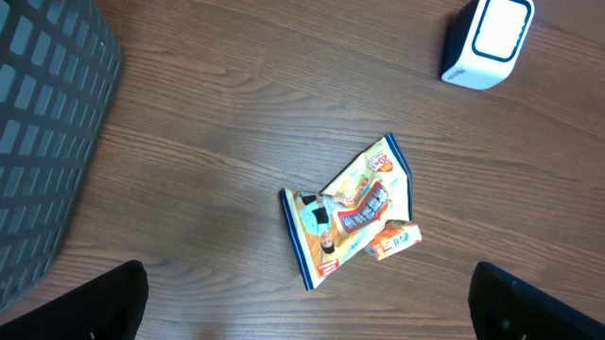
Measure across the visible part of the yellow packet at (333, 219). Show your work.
True size ≈ 19.6 cm
Opposite edges: (292, 242), (411, 179)
Size in pixels = √((411 − 292)² + (242 − 179)²) = 135 px
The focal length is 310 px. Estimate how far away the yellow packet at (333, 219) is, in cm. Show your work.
Distance = focal length × true size ÷ size in pixels = 310 × 19.6 ÷ 135 = 45.0 cm
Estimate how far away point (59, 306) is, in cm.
6.7
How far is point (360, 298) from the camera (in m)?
0.47
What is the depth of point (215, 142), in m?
0.44
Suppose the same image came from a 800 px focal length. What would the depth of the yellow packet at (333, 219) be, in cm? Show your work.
Distance = focal length × true size ÷ size in pixels = 800 × 19.6 ÷ 135 = 116.1 cm
